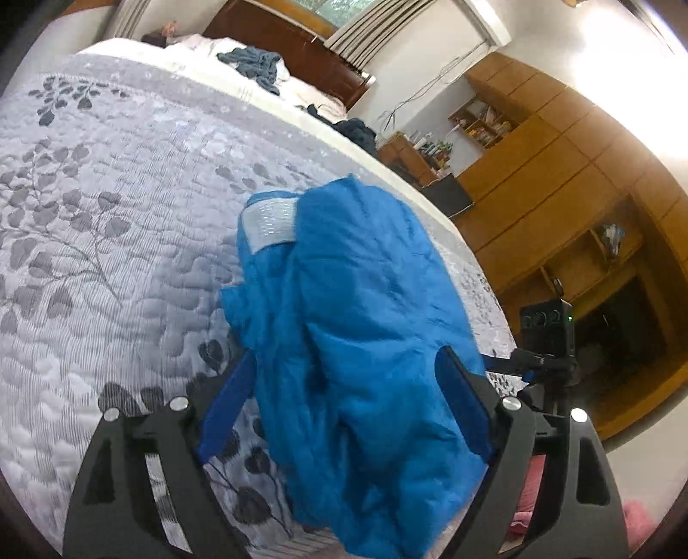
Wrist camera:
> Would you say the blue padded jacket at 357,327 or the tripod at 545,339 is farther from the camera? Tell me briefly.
the tripod
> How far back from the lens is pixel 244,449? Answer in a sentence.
Its depth is about 13.3 cm.
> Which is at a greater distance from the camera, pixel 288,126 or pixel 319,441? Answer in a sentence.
My answer is pixel 288,126.
